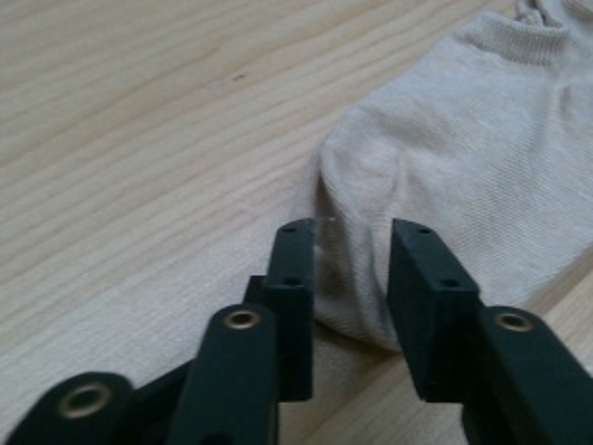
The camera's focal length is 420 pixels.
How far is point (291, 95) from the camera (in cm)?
16.2
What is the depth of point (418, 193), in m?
0.108
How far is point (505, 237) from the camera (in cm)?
10.8
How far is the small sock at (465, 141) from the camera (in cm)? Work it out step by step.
Real span ≈ 8.0 cm
Endpoints: (411, 70), (563, 269)
Span in the image = √((563 - 411)² + (269 - 70)²) = 250 px
Distance from the camera = focal length × real span / span in the image = 420 × 8.0 / 250 = 13.4 cm
